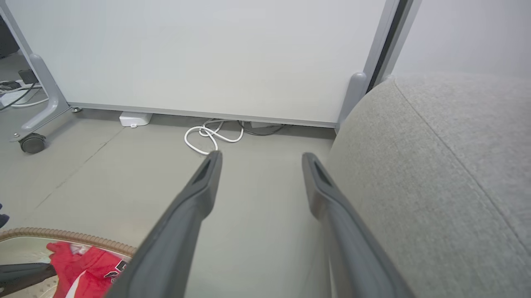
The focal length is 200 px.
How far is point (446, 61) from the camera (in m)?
0.477
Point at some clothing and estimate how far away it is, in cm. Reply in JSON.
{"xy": [82, 265], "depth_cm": 26.1}
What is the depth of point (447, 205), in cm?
12.6
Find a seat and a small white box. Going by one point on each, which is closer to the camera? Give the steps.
Seat: pixel (435, 165), depth ~ 14.7 cm
Small white box: pixel (135, 119), depth ~ 70.0 cm
Comparison: 14.7 < 70.0
Closer: seat
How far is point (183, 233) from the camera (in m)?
0.065
